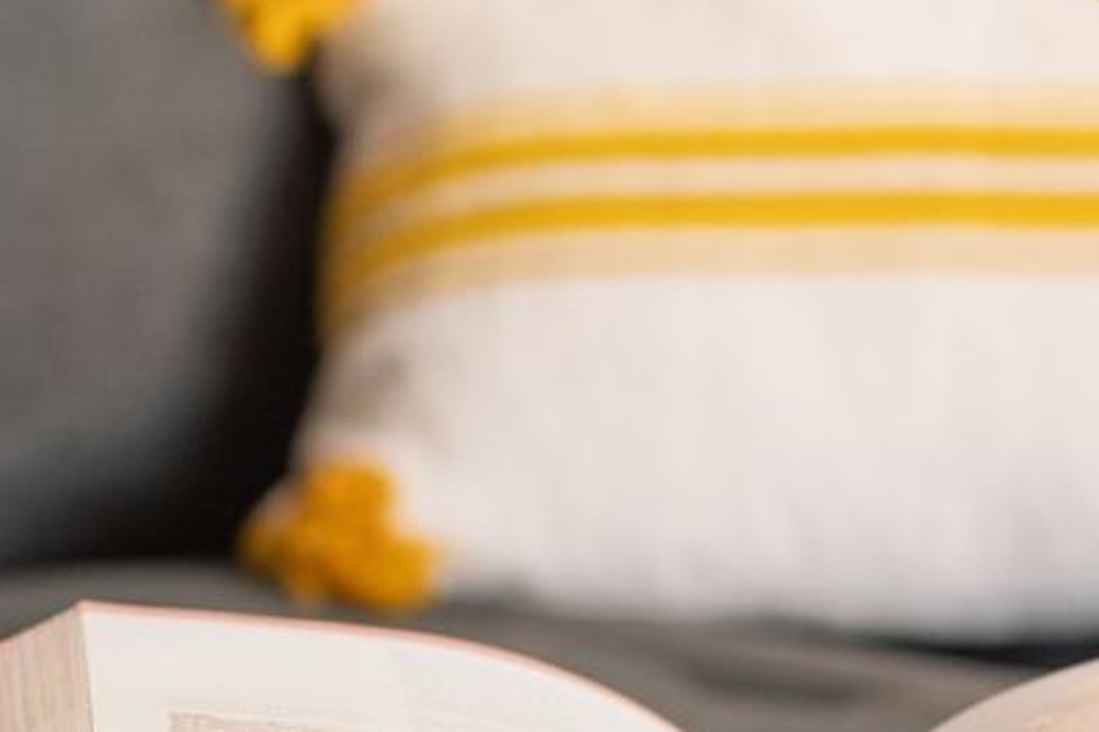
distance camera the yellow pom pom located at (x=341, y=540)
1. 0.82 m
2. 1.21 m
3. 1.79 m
3. 1.79 m
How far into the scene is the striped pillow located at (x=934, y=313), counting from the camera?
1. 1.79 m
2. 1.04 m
1. 1.79 m
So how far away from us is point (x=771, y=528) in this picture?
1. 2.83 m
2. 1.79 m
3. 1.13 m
2. 1.79 m
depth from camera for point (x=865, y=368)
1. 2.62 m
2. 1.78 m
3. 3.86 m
2. 1.78 m
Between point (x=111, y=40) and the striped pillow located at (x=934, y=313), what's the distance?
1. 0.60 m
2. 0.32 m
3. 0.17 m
2. 0.32 m
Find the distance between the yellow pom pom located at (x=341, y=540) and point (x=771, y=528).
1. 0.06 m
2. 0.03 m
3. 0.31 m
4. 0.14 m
4. 0.14 m
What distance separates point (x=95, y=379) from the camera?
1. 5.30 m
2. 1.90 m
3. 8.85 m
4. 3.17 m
2. 1.90 m
